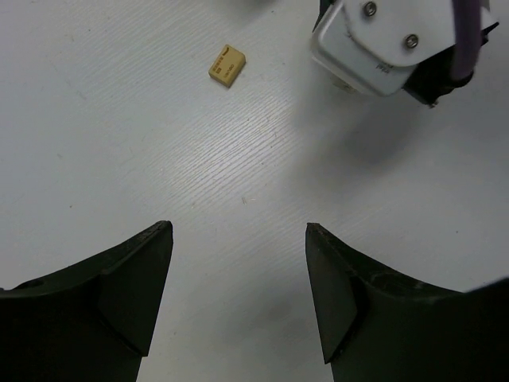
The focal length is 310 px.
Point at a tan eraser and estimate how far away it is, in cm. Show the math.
Position in the image: (228, 64)
Endpoints: (218, 81), (237, 50)
Size in the image = sqrt((237 - 218)^2 + (81 - 50)^2) = 36 px
True size: about 3.4 cm
Depth = focal length * true size / size in the image = 310 * 3.4 / 36 = 29.3 cm
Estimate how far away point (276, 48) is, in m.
0.305
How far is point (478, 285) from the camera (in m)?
0.284
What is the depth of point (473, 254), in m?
0.285
